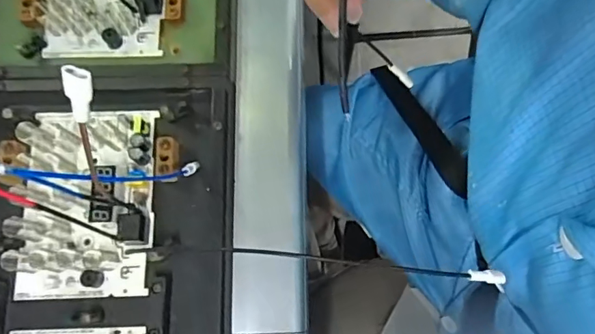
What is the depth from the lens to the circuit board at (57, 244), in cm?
33.0
